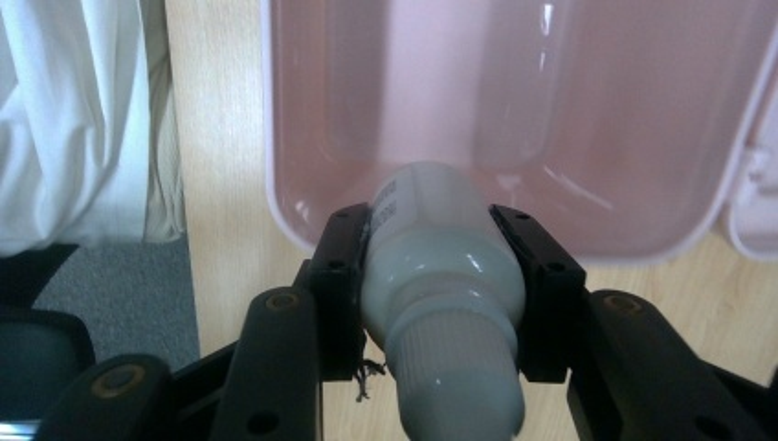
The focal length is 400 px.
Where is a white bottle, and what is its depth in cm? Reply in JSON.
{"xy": [444, 280], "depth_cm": 7.1}
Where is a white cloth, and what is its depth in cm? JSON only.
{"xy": [74, 72], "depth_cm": 23.7}
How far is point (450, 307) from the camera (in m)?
0.067
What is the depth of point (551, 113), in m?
0.247
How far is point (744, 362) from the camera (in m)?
0.336
